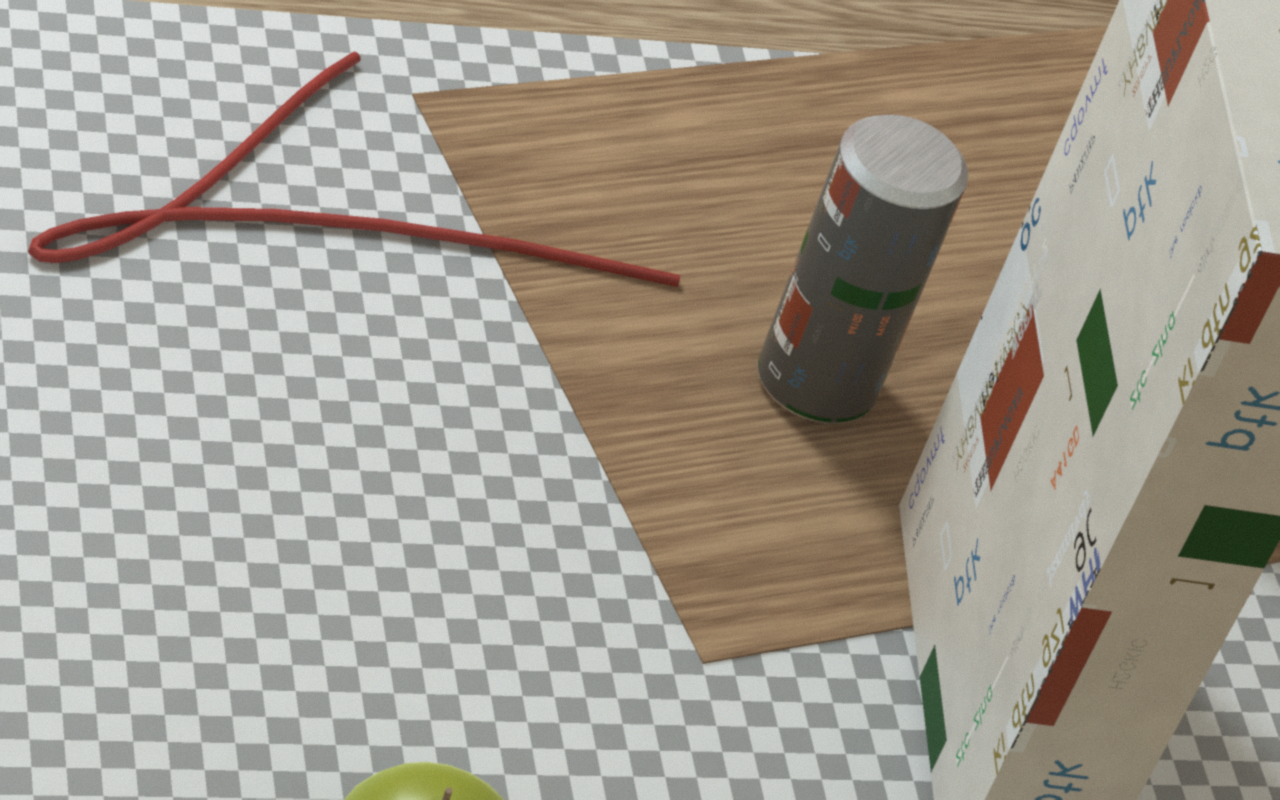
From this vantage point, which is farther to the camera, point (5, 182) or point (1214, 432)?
point (5, 182)

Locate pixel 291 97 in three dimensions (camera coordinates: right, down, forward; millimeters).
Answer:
(-151, -131, 1579)

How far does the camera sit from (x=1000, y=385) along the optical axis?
1.388 m

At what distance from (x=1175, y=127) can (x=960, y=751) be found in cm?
27.0

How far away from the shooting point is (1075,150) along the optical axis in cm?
133.8

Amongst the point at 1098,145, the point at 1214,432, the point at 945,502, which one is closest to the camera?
the point at 1214,432

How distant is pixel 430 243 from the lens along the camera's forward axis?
5.070 ft

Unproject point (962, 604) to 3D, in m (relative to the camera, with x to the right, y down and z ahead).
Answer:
(0.123, 0.078, 1.396)

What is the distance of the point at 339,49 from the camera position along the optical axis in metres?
1.618

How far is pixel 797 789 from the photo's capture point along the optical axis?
1.386 meters

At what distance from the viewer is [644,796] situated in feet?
4.479

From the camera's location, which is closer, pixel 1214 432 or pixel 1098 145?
pixel 1214 432

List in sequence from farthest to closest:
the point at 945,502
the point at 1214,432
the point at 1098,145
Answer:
the point at 945,502 > the point at 1098,145 > the point at 1214,432

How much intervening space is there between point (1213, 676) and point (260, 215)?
437mm

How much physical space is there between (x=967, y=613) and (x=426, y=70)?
15.50 inches

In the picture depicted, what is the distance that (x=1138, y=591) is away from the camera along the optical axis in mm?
1254

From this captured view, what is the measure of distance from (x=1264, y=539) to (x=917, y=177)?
0.264 meters

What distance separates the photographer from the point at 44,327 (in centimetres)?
145.7

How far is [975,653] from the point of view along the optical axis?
4.497 ft

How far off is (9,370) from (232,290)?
107 mm

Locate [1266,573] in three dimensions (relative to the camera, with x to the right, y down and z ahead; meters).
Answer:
(0.263, 0.073, 1.530)
